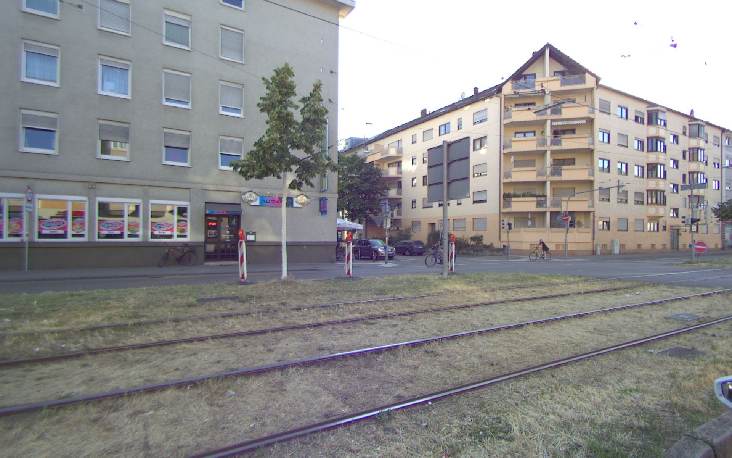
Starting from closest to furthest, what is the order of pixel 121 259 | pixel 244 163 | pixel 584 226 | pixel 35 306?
pixel 35 306 → pixel 244 163 → pixel 121 259 → pixel 584 226

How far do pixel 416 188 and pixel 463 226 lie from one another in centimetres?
978

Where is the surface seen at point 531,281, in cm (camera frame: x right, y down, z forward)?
(486, 143, 1120)

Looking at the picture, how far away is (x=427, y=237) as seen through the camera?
138ft

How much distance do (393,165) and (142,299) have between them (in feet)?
151

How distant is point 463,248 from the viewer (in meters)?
37.0

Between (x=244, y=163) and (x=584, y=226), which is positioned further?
(x=584, y=226)

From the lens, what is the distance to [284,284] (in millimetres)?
9656

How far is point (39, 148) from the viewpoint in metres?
15.4

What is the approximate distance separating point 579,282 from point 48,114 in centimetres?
2100

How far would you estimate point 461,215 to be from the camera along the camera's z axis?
4229 centimetres

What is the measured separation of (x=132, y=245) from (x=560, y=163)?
34150 mm

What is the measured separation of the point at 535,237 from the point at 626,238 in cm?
1203

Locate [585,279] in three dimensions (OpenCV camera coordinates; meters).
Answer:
(6.92, 1.46, 12.00)

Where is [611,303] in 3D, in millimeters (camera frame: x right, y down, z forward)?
(5110, 1445, 7896)

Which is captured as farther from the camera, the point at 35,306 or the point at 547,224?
the point at 547,224

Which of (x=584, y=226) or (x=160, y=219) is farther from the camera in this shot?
(x=584, y=226)

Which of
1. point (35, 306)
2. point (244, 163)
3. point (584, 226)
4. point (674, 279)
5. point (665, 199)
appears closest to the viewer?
point (35, 306)

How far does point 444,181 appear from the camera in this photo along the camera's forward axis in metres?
12.2

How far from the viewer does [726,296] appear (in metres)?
8.94

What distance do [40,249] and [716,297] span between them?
22704 millimetres

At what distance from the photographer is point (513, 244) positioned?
36353 millimetres

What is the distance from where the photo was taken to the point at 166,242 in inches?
689
